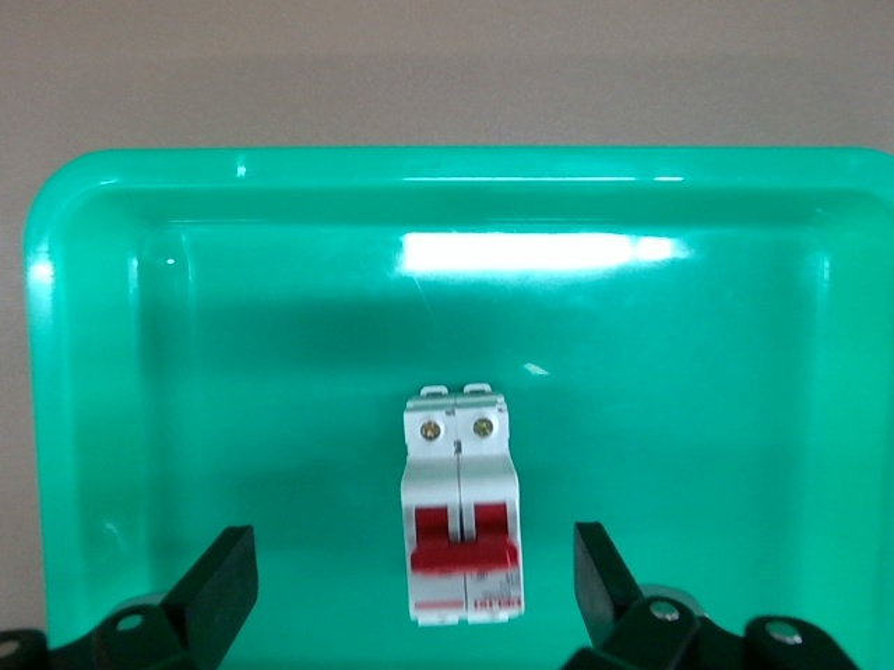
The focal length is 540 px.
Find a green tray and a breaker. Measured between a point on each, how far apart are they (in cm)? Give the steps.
Green tray: at (675, 313), depth ≈ 22.1 cm
Breaker: at (461, 480), depth ≈ 16.7 cm
Offset in the image plane ≈ 10.4 cm
Depth offset = 22.1 - 16.7 = 5.4 cm
Distance = sqrt(offset in the image plane^2 + depth offset^2) = sqrt(10.4^2 + 5.4^2) = 11.7 cm
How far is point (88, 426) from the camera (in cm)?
20.7
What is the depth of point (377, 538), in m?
0.230
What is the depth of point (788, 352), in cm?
22.2
